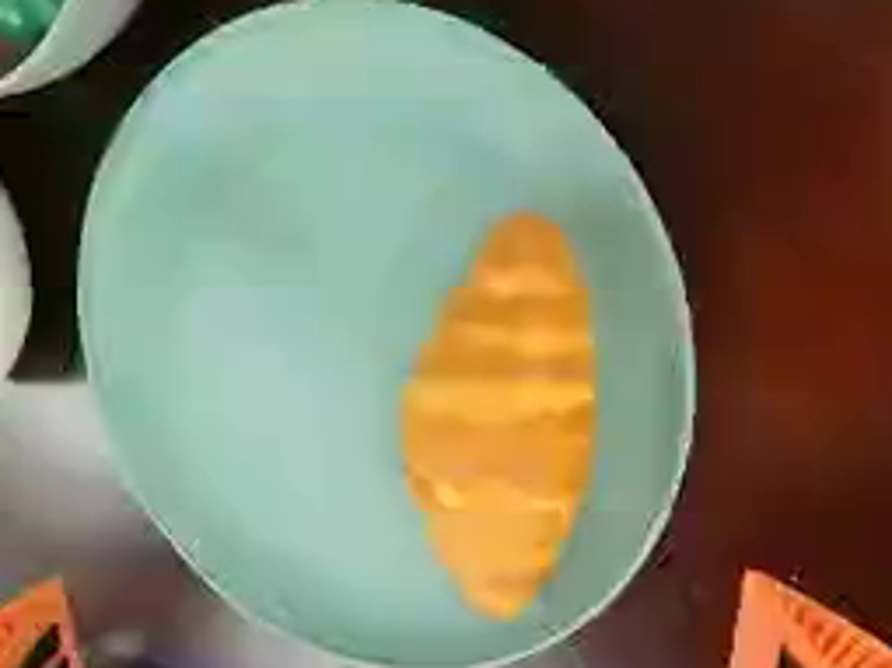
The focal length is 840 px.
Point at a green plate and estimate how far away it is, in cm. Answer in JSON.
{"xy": [295, 190], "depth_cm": 31.2}
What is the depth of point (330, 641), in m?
0.352
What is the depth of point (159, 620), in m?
0.426
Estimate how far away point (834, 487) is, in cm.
26.8
